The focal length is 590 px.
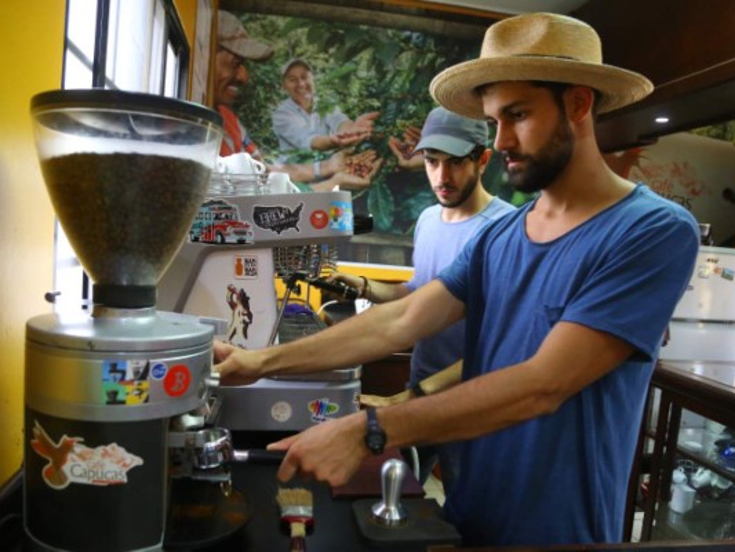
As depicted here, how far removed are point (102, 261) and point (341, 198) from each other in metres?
0.62

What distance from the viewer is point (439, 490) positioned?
3308mm

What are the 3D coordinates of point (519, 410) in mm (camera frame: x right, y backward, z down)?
(234, -917, 208)

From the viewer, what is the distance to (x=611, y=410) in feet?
3.42

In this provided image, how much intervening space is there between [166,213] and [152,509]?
0.34m

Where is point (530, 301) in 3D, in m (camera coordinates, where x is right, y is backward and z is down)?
(0.32, -1.15, 0.05)

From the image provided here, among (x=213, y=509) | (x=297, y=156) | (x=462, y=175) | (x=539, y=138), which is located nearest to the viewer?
(x=213, y=509)

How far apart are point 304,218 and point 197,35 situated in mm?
2738

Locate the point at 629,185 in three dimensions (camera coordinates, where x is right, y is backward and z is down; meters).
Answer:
(0.50, -1.14, -0.17)

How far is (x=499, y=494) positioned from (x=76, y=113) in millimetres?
930

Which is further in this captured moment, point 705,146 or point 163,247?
point 705,146

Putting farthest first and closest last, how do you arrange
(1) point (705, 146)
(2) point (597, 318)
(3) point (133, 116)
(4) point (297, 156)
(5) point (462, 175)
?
(1) point (705, 146) → (4) point (297, 156) → (5) point (462, 175) → (2) point (597, 318) → (3) point (133, 116)

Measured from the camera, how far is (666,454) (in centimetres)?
233

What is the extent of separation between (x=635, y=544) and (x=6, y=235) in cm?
94

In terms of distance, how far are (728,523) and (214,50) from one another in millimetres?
4174

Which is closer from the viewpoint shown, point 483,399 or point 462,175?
point 483,399

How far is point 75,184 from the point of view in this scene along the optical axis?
0.67 m

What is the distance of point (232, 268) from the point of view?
123cm

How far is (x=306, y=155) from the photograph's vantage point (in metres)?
4.44

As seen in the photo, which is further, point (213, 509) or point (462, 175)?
point (462, 175)

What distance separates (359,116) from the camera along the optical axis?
4488 mm

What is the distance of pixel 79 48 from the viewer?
4.98 feet

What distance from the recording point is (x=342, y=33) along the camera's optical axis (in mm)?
4399
